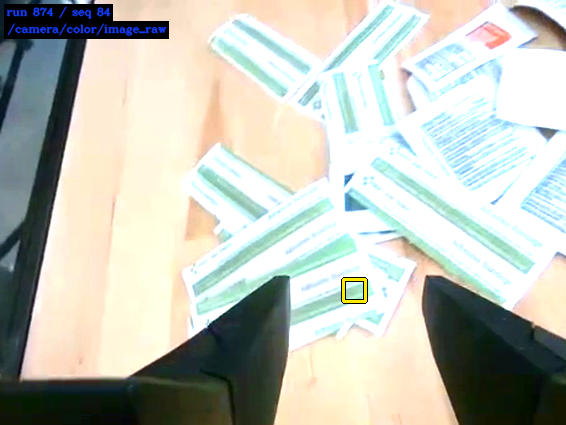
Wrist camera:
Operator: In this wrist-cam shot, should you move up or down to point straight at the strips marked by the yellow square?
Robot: Down
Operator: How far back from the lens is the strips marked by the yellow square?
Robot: 17.5 centimetres
